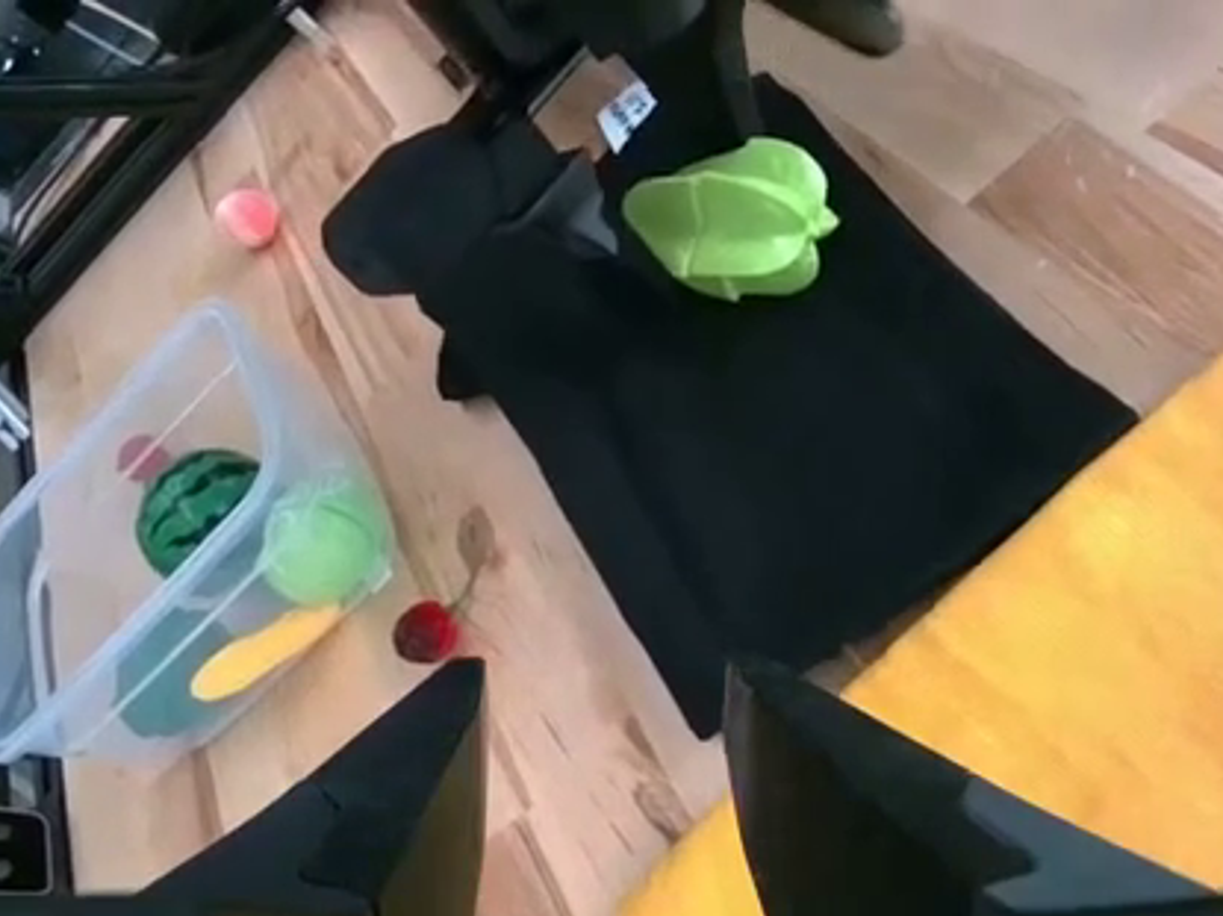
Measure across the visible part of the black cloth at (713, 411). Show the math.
Real span ≈ 13.9 cm
Opposite edges: (570, 518), (932, 250)
Apparent span = sqrt((932 - 570)^2 + (518 - 250)^2) = 450 px
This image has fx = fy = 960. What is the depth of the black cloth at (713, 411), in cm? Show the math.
Depth = focal length * real span / apparent span = 960 * 13.9 / 450 = 29.7 cm
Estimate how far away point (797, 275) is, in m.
0.302
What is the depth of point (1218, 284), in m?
0.246
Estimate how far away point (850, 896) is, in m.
0.074
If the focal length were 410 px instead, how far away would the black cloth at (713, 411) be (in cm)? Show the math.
Depth = focal length * real span / apparent span = 410 * 13.9 / 450 = 12.7 cm
